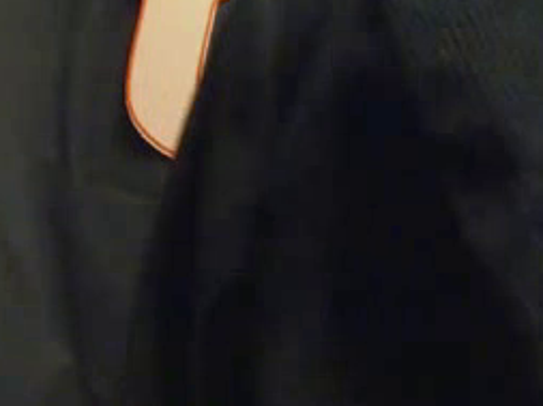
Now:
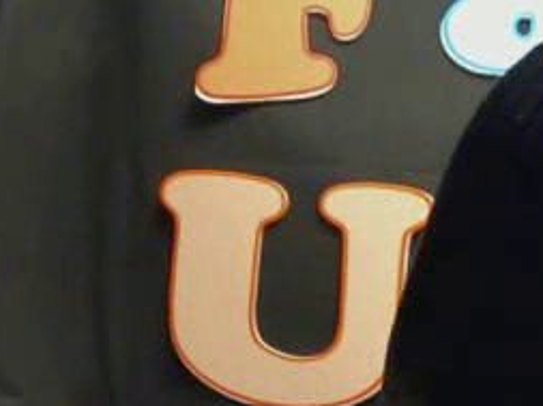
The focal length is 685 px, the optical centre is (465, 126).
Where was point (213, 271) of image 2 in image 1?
[170, 36]
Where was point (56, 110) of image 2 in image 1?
out of view
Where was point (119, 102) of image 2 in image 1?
out of view
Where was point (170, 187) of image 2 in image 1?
out of view
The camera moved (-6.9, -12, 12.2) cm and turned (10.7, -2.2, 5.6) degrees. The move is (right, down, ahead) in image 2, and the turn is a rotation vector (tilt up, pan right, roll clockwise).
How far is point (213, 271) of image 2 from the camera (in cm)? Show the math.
Match in image 1: (170, 36)
Lens distortion: too large to triangulate
Depth by eye ≈ 73.5 cm
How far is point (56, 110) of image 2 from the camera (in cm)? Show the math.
Match in image 1: out of view, so can't triangulate
Depth by eye ≈ 77.6 cm
